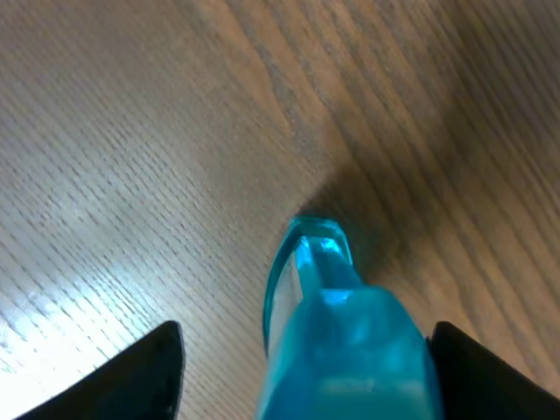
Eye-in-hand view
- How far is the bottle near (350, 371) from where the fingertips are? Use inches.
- That's about 1.2 in.
